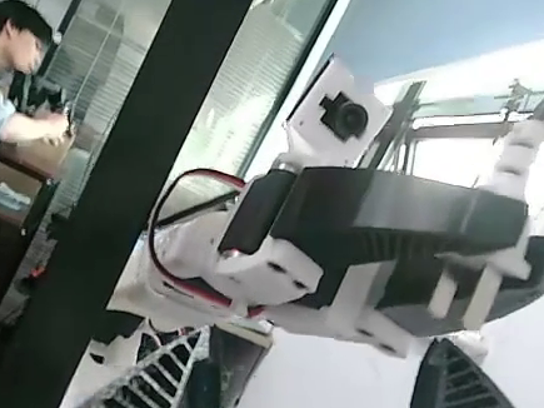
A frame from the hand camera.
[request] I'd like the distance from the camera to point column 515, row 159. Reply in plain English.
[reply] Close to 0.14 meters.
[request] I'd like the distance from the camera to the cluttered desk seen at column 9, row 167. Reply in plain English.
[reply] Close to 1.89 meters.
[request] I'd like the distance from the camera to point column 323, row 403. Reply in plain English.
[reply] Close to 1.16 meters.
[request] I'd like the distance from the camera to point column 145, row 11. Reply in plain English.
[reply] Close to 2.50 meters.
[request] I'd like the distance from the camera to point column 285, row 210. Reply in plain English.
[reply] Close to 0.16 meters.
